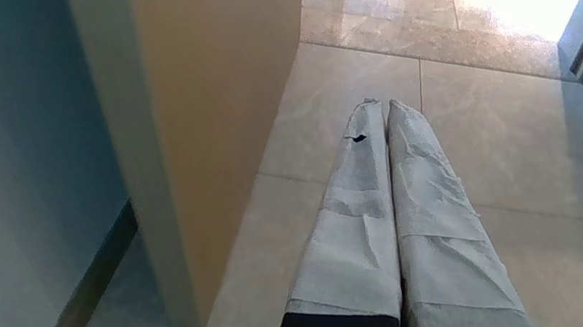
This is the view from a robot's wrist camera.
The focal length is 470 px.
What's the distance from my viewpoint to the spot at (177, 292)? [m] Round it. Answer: approximately 0.73 m
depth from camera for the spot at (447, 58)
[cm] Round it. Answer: approximately 150 cm
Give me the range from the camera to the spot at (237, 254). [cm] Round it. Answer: approximately 95 cm
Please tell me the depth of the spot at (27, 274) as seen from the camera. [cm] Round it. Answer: approximately 69 cm
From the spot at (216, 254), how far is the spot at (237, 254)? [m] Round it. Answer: approximately 0.13 m
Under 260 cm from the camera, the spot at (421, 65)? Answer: yes
